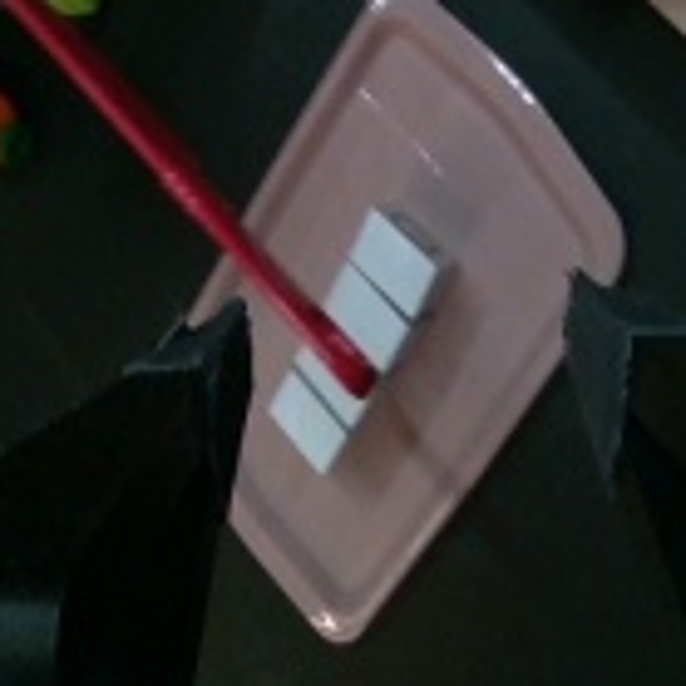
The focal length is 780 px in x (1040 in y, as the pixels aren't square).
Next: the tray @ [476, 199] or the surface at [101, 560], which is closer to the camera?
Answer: surface at [101, 560]
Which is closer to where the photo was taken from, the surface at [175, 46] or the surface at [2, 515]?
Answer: surface at [2, 515]
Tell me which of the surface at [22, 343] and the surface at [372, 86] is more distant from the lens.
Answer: surface at [22, 343]
